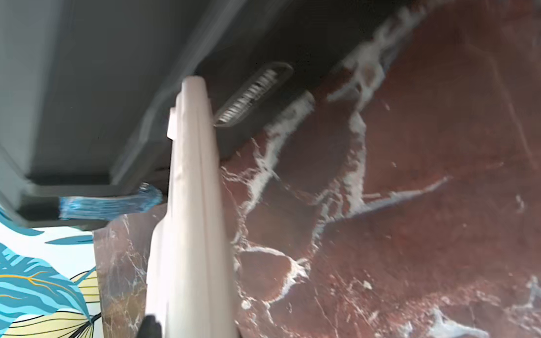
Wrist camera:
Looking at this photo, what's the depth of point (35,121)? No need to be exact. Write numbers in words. Thirteen centimetres.
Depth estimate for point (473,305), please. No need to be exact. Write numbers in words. Eighteen centimetres.
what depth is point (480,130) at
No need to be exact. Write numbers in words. Seventeen centimetres.
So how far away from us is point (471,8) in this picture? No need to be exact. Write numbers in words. Seventeen centimetres.
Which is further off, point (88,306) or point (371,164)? Point (88,306).
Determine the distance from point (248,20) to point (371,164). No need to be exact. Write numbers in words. Twelve centimetres.
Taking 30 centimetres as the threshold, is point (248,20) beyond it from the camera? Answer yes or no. No.
